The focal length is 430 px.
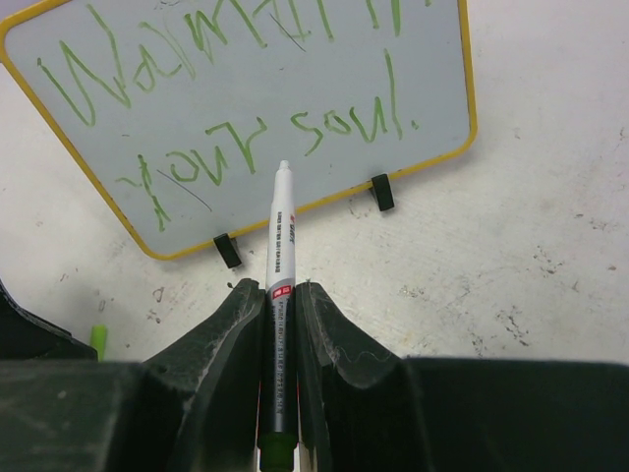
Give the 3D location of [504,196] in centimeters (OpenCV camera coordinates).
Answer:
(15.6, -3.3, 36.1)

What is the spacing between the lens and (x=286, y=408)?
103mm

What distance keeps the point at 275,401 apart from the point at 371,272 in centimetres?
25.8

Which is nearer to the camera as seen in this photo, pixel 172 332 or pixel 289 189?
pixel 289 189

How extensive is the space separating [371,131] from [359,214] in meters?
0.077

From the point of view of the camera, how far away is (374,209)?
37.8 centimetres

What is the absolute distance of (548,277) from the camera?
0.327m

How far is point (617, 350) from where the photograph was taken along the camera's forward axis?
0.981 ft

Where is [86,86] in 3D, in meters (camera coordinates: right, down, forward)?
(-0.155, -0.102, 0.279)

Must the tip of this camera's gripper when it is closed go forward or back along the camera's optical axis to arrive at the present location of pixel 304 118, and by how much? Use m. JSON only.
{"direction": "forward", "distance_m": 0.170}

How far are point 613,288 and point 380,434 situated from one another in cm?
34.6

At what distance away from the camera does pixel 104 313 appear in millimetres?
387

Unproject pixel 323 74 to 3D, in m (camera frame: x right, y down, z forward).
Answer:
(0.006, -0.114, 0.302)

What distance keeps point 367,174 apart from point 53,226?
1.115 ft

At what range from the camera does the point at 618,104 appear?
37.7 cm

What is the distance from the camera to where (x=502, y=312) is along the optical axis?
0.323 metres

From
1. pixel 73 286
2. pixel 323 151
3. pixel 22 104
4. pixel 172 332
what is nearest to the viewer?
pixel 323 151

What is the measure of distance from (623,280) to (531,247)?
2.47 inches

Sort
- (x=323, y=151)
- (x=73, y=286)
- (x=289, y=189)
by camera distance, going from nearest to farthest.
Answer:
(x=289, y=189) < (x=323, y=151) < (x=73, y=286)

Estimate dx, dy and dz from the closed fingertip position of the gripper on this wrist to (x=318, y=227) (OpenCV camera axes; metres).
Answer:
(0.016, -0.026, 0.233)

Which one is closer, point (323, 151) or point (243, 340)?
point (243, 340)

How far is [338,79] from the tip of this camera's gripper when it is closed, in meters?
0.206

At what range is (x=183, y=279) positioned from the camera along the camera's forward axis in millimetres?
385

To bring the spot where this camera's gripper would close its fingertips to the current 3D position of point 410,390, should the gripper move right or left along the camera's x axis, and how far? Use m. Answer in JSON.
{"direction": "right", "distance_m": 0.019}

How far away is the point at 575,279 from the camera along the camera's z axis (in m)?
0.323

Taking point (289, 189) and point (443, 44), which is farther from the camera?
point (443, 44)

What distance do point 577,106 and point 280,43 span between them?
0.888 ft
